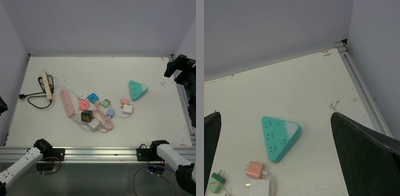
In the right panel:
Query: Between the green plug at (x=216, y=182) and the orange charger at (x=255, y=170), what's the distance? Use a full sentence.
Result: The straight-line distance between the green plug at (x=216, y=182) and the orange charger at (x=255, y=170) is 12 cm.
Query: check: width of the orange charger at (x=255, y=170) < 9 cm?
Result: Yes.
